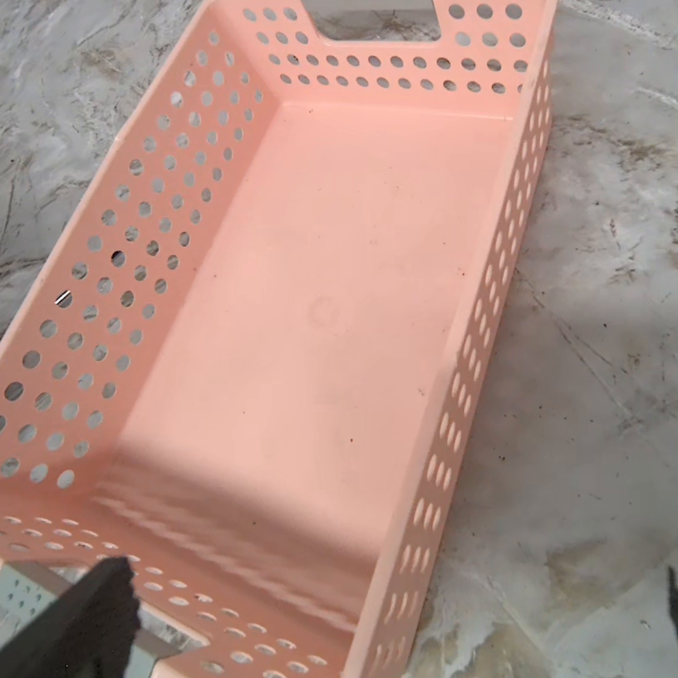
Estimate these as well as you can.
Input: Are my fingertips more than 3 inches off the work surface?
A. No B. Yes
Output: B. Yes
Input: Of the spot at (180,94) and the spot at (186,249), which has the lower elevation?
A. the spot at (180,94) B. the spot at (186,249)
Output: B. the spot at (186,249)
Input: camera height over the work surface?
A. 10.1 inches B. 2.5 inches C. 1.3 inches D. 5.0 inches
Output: A. 10.1 inches
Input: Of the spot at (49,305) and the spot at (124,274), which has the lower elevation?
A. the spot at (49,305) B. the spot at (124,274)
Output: B. the spot at (124,274)
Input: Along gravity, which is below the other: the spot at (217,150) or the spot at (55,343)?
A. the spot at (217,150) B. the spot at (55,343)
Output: A. the spot at (217,150)
